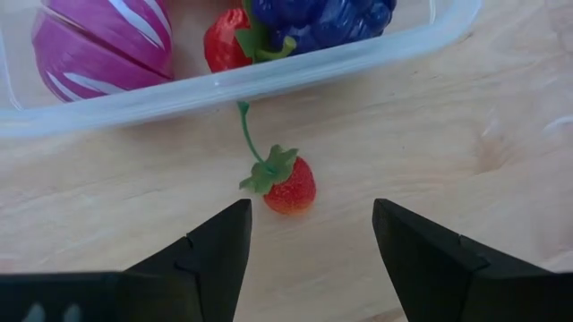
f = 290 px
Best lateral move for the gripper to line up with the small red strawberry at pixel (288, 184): left.
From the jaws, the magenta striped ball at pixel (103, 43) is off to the left as seen in the photo.
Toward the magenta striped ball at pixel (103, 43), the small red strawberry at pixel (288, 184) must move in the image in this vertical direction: up.
